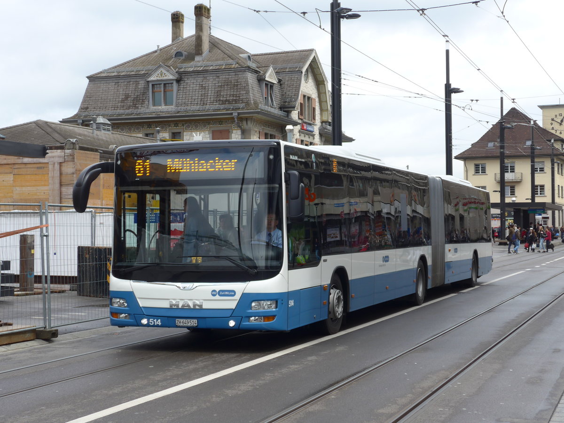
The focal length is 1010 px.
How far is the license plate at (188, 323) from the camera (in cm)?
1306.9
